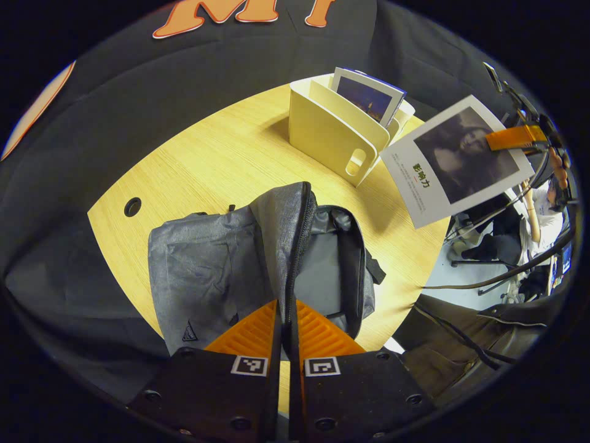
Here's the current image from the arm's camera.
[request] I want the one farther from the camera, the surface at (x=123, y=271) or the surface at (x=202, y=94).
[reply] the surface at (x=202, y=94)
[request] Seen from the camera, which is farther off, the surface at (x=141, y=208) or the surface at (x=355, y=359)?
[reply] the surface at (x=141, y=208)
[request] Would the surface at (x=339, y=245) be farther from the viewpoint than the surface at (x=214, y=314)? Answer yes or no.
[reply] yes
